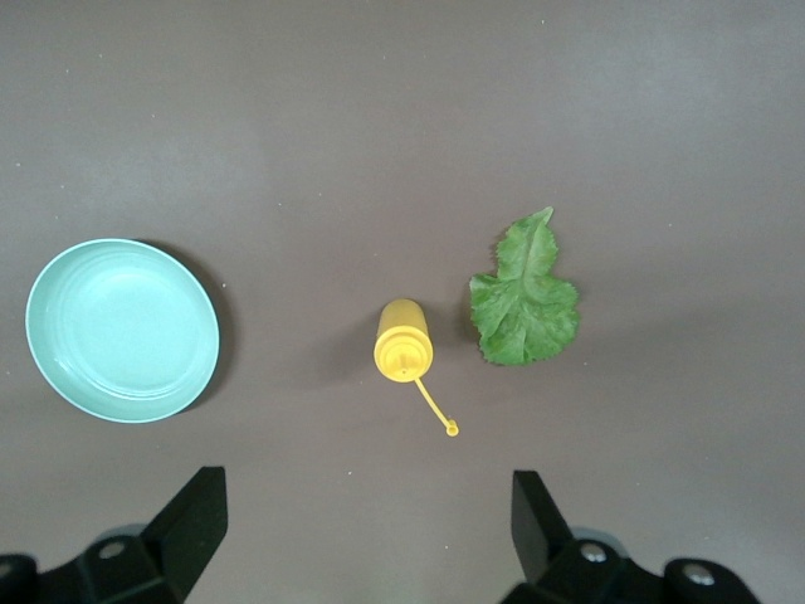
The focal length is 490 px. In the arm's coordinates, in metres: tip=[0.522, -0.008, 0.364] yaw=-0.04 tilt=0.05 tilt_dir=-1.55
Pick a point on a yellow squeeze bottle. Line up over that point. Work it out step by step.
Yellow squeeze bottle: at (404, 349)
Where the gripper would land: (388, 325)
Error right in the image ≈ 0.013 m
Error up in the image ≈ -0.011 m
Image right, in the arm's axes = (cos(yaw), sin(yaw)) = (cos(-0.04), sin(-0.04)) = (0.999, -0.040)
Image up, in the arm's axes = (-sin(yaw), cos(yaw)) = (0.040, 0.999)
Move = error right * image right + error up * image up = 0.013 * (0.999, -0.040) + (-0.011) * (0.040, 0.999) = (0.013, -0.012) m
Target = tip + move = (0.522, -0.008) + (0.013, -0.012) = (0.535, -0.020) m
Length of the move = sqrt(0.013^2 + (-0.012)^2) = 0.018 m
Lined up to begin with (within 0.02 m)? 0.018 < 0.02, so yes
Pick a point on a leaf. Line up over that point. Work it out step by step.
Leaf: at (523, 307)
Where the gripper would land: (388, 325)
Error right in the image ≈ 0.141 m
Error up in the image ≈ -0.004 m
Image right, in the arm's axes = (cos(yaw), sin(yaw)) = (cos(-0.04), sin(-0.04)) = (0.999, -0.040)
Image up, in the arm's axes = (-sin(yaw), cos(yaw)) = (0.040, 0.999)
Move = error right * image right + error up * image up = 0.141 * (0.999, -0.040) + (-0.004) * (0.040, 0.999) = (0.141, -0.010) m
Target = tip + move = (0.522, -0.008) + (0.141, -0.010) = (0.663, -0.018) m
Length of the move = sqrt(0.141^2 + (-0.010)^2) = 0.141 m
Lined up to begin with (within 0.02 m)? 0.141 >= 0.02, so no
